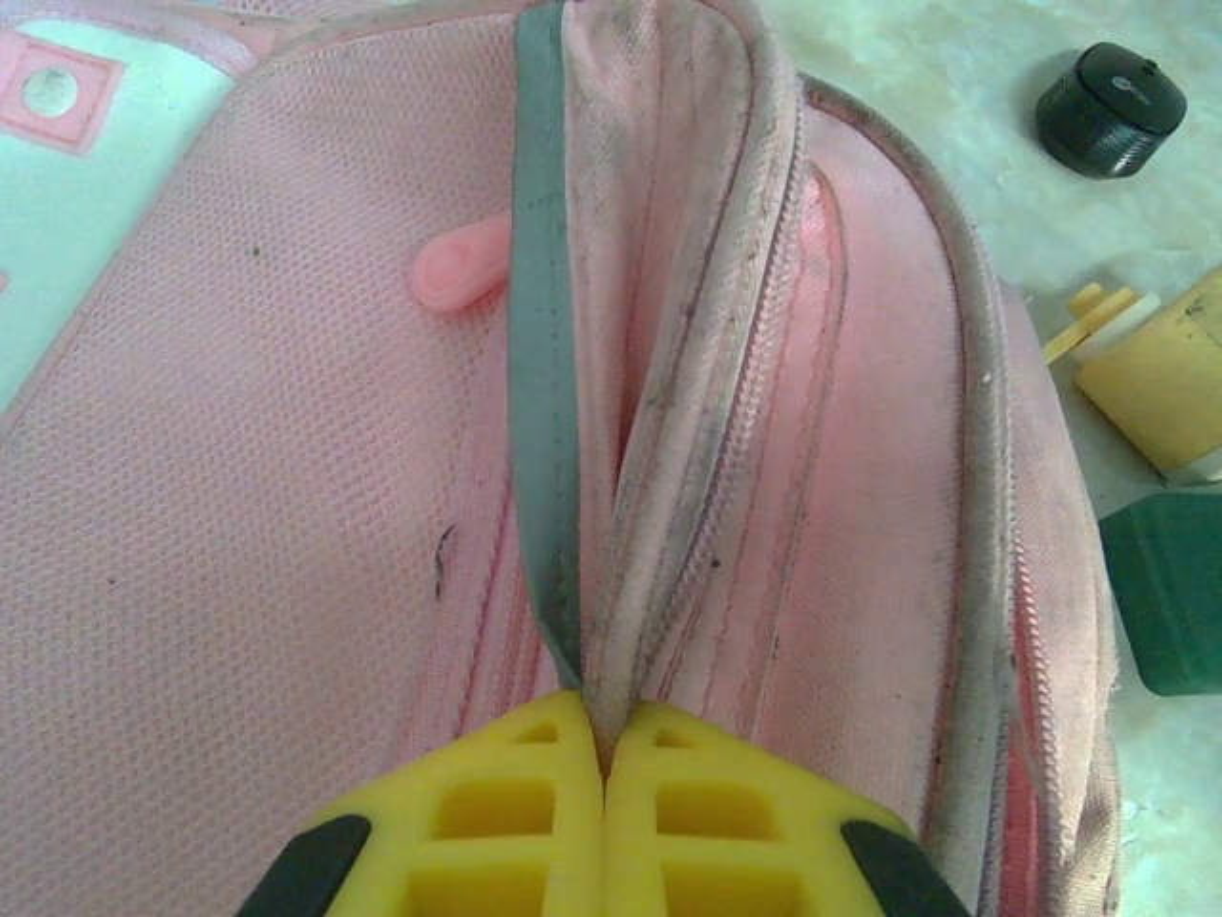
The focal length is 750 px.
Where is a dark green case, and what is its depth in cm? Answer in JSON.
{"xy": [1169, 593], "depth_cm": 25.5}
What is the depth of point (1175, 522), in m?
0.263
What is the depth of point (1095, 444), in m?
0.300
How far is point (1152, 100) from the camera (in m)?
0.351
